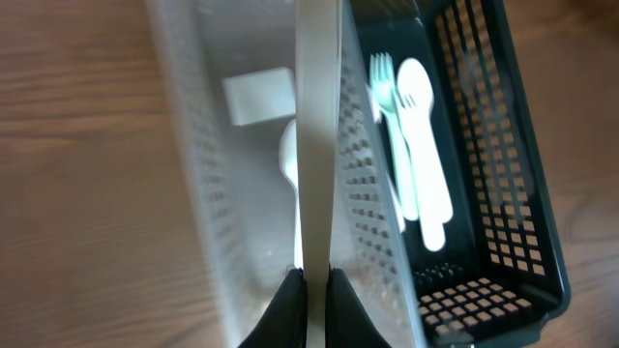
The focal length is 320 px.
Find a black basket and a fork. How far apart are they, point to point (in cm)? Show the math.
Black basket: at (493, 286), depth ≈ 28.0 cm
Fork: at (381, 63), depth ≈ 29.9 cm
Difference in the image plane ≈ 22.8 cm
Depth difference = 29.9 - 28.0 = 1.9 cm
Total distance = sqrt(difference in the image plane^2 + depth difference^2) = sqrt(22.8^2 + 1.9^2) = 22.9 cm
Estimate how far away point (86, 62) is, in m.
0.271
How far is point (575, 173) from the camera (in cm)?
34.1
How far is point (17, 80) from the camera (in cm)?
26.3
